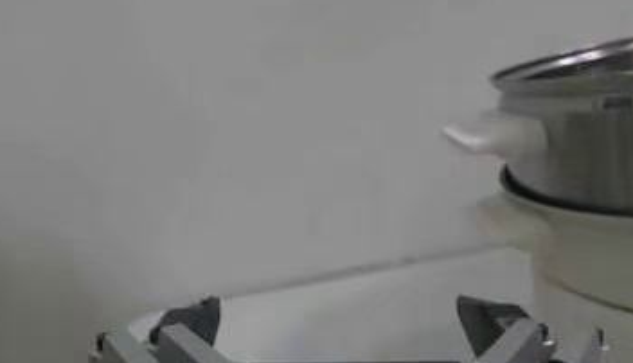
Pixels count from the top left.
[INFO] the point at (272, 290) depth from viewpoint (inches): 29.0
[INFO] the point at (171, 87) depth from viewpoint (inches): 26.8
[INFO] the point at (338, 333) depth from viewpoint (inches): 22.7
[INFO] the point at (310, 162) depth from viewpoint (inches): 27.4
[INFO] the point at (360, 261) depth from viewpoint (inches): 28.4
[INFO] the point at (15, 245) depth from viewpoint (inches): 28.8
